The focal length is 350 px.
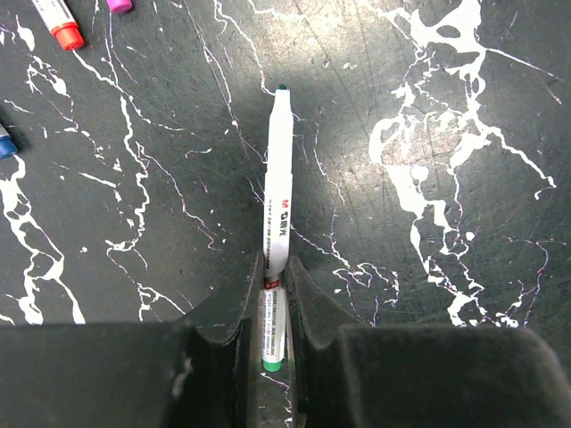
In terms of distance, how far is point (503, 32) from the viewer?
0.141 m

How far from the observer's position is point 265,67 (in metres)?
0.149

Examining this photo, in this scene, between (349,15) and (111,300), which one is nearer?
(349,15)

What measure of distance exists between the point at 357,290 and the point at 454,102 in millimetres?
102

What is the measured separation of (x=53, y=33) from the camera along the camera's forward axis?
140 millimetres

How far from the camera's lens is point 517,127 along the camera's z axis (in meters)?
0.154

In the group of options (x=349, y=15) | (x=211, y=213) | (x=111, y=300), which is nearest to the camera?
(x=349, y=15)

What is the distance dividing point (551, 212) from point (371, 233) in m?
0.087

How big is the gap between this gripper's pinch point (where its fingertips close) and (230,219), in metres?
0.038

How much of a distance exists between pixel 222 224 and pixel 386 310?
10.0 cm

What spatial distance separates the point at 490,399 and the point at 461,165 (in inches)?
5.99

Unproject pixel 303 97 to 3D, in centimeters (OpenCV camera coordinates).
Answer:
(1.1, -5.2, 15.3)

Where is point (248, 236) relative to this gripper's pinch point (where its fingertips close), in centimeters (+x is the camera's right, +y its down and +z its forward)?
(-1.4, -0.9, 2.9)

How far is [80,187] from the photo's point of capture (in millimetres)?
172

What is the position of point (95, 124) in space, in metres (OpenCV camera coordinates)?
(-0.085, -0.043, 0.161)

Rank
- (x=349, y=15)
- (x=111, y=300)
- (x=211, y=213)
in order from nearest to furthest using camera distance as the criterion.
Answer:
(x=349, y=15)
(x=211, y=213)
(x=111, y=300)

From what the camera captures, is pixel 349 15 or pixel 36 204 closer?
pixel 349 15

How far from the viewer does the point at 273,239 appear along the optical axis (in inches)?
5.29

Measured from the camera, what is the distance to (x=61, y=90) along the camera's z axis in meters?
0.156

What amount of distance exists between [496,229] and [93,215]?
0.202 m

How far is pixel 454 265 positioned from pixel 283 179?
11.1 centimetres

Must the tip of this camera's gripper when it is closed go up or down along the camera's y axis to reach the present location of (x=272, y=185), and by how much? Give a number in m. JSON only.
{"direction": "up", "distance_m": 0.030}

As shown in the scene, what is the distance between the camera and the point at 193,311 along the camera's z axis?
0.085m

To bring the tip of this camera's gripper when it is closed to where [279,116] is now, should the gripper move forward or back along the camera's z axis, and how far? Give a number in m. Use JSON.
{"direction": "back", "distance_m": 0.033}

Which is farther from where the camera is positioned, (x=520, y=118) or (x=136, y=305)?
(x=136, y=305)

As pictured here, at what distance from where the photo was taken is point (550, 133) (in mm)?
154

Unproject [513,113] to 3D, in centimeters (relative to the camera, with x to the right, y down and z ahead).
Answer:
(10.3, -4.5, 15.2)
